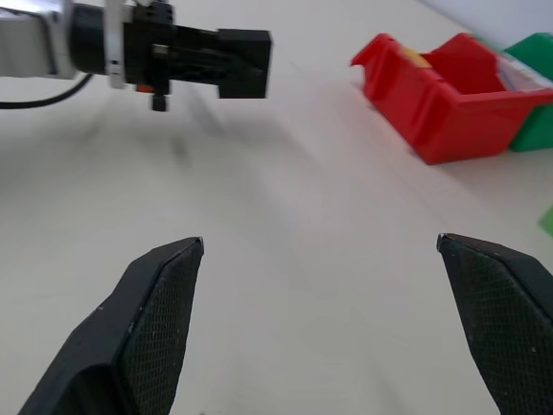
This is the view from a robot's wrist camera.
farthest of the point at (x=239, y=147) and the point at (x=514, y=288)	The point at (x=239, y=147)
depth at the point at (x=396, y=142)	40.6 centimetres
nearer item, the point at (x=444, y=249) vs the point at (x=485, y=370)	The point at (x=485, y=370)
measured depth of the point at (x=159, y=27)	27.0 centimetres
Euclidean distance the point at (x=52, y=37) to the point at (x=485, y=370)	31.1 centimetres
